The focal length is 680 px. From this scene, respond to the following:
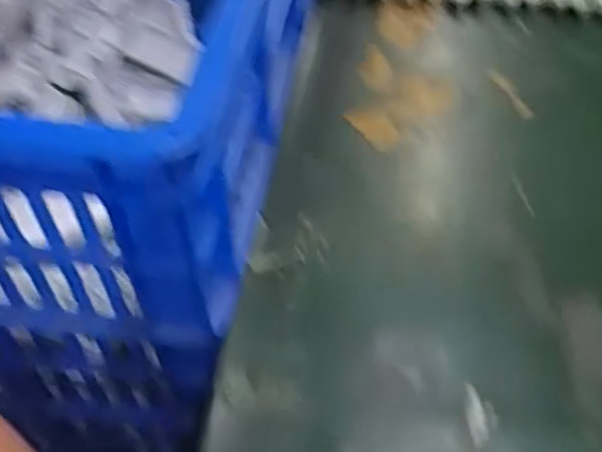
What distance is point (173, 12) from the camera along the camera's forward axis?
71.2 cm

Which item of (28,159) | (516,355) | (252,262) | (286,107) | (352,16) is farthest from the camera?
(352,16)

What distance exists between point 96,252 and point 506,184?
0.27 metres

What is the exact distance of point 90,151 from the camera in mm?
279

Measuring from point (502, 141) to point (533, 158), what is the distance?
27 millimetres

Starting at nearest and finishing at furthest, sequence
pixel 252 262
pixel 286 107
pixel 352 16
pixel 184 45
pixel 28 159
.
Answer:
pixel 28 159 < pixel 252 262 < pixel 286 107 < pixel 352 16 < pixel 184 45

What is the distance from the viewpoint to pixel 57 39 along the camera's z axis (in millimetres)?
649

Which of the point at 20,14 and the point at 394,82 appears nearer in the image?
the point at 394,82

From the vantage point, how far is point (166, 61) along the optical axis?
26.28 inches

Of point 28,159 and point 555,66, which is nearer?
point 28,159

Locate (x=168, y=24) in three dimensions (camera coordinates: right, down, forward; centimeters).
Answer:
(-13.3, -20.6, 69.3)

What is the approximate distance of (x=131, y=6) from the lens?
0.68 m

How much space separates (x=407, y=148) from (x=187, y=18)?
0.36 meters

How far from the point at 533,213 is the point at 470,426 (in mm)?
160

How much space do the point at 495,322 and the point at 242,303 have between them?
145 millimetres

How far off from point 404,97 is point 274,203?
0.15 m

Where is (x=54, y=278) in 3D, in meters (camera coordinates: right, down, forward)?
(-0.124, 0.026, 0.366)

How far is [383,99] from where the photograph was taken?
0.51 metres

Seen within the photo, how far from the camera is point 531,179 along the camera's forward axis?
45.5 cm

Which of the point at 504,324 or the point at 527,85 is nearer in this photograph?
the point at 504,324

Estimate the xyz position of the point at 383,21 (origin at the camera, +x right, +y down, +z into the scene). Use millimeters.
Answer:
(73, -181, 582)

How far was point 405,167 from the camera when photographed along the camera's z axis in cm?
46.9

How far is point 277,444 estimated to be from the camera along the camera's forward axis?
0.34 metres
